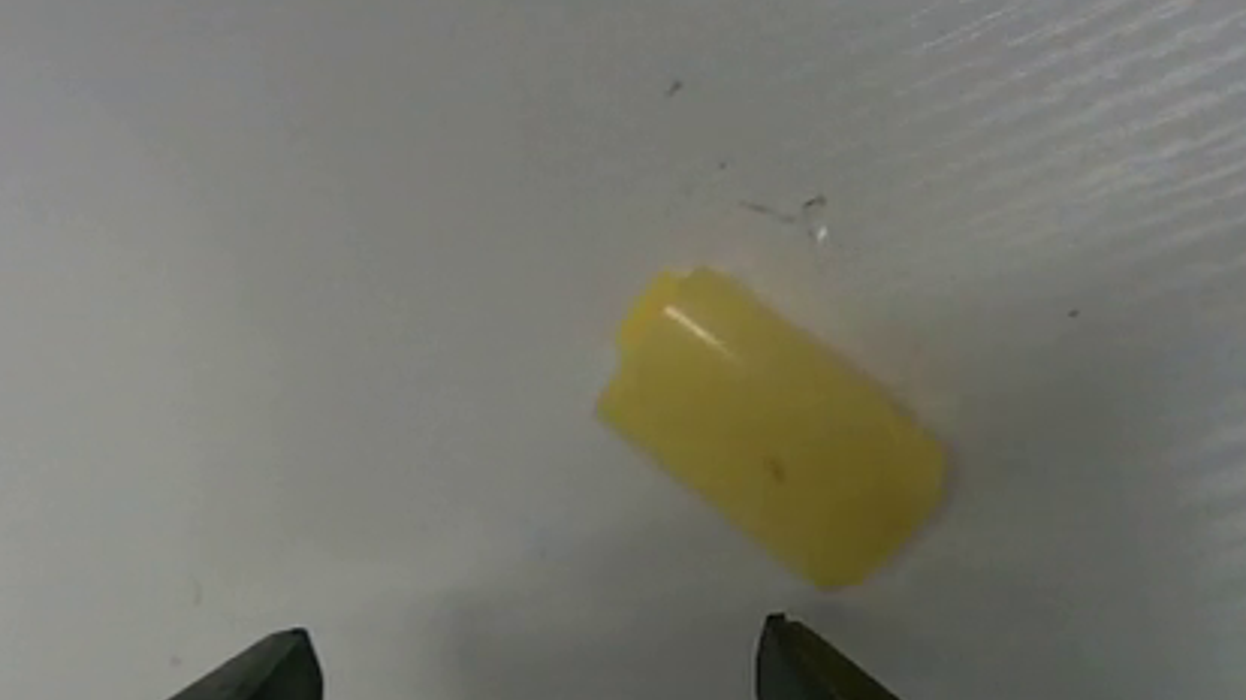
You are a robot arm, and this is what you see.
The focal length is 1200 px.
What gripper opening do I need for the short yellow cap @ (x=776, y=426)?
[A] 5.2 cm
[B] 2.7 cm
Answer: B
camera to the short yellow cap @ (x=776, y=426) distance pls
[A] 15.8 cm
[B] 23.0 cm
[C] 7.4 cm
[D] 10.9 cm
Answer: A
Can you estimate how long the short yellow cap @ (x=776, y=426) is?
[A] 4.8 cm
[B] 3.1 cm
Answer: A
